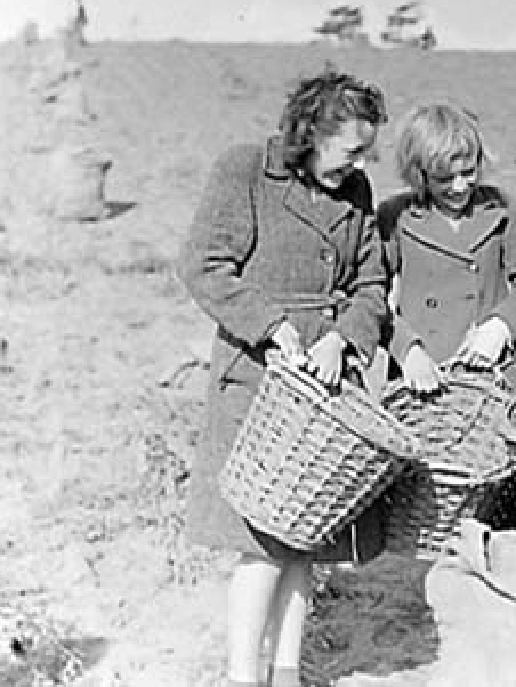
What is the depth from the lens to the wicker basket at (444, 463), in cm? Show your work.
Edges: (445, 364), (450, 537)
Real span across the view ≈ 32.3 cm
Apparent span = sqrt((450 - 445)^2 + (537 - 364)^2) = 173 px
Focal length ≈ 1690 px
Depth = focal length * real span / apparent span = 1690 * 32.3 / 173 = 315.5 cm
